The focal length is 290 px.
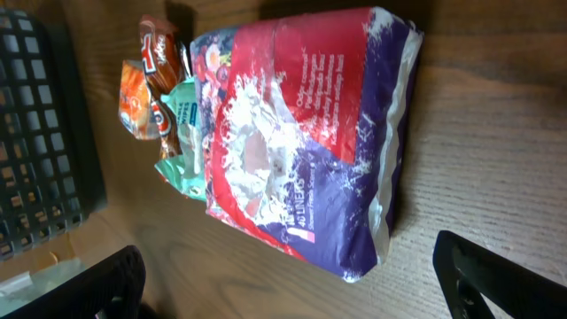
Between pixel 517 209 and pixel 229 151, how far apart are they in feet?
0.480

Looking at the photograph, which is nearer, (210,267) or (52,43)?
(210,267)

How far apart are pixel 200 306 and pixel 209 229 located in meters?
0.134

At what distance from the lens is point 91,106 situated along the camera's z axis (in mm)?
457

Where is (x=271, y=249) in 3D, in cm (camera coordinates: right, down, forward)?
(-0.8, 8.2, 25.8)

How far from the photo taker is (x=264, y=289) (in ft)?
0.916

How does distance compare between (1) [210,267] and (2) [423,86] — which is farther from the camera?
(1) [210,267]

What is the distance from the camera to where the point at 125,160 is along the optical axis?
16.65 inches

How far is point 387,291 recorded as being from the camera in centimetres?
19.1

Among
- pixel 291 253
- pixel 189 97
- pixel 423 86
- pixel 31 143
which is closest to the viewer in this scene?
pixel 423 86

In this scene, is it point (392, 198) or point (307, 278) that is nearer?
point (392, 198)

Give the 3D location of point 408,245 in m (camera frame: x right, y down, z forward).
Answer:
(0.078, 0.053, 0.174)

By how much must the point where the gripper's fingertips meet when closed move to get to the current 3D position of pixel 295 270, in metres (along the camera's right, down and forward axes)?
(0.013, 0.061, 0.149)

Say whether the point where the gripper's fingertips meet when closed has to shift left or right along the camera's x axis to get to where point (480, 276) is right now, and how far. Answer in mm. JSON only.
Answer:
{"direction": "right", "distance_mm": 51}

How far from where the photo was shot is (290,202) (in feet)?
0.473

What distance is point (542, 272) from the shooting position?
0.135m

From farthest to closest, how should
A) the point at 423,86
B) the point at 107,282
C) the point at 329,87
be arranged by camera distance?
1. the point at 423,86
2. the point at 329,87
3. the point at 107,282

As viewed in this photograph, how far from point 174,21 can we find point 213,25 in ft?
0.187

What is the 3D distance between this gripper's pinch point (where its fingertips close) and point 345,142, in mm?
58

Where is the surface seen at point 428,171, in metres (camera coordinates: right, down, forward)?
(0.081, 0.007, 0.157)

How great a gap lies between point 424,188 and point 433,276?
55 millimetres

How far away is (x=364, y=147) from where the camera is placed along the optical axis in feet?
0.406

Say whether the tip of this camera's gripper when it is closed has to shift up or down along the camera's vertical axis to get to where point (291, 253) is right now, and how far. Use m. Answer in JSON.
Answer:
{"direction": "down", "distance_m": 0.021}

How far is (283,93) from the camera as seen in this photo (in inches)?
5.18

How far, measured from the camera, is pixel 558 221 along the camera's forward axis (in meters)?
0.127

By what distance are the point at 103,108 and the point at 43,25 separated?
0.536 ft

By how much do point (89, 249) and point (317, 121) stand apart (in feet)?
2.546
